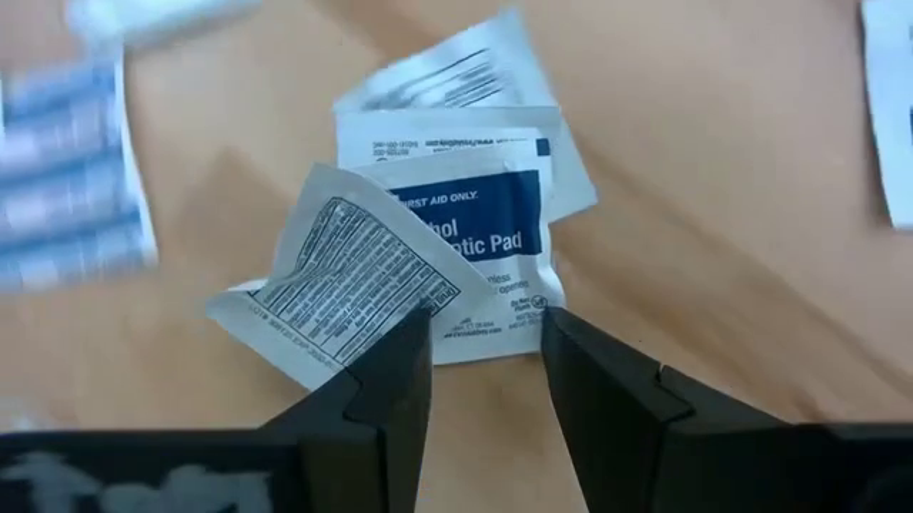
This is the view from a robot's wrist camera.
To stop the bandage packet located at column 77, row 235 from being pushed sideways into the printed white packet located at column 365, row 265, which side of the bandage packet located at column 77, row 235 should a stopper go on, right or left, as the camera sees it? right
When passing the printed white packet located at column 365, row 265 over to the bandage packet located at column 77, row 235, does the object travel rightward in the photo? no
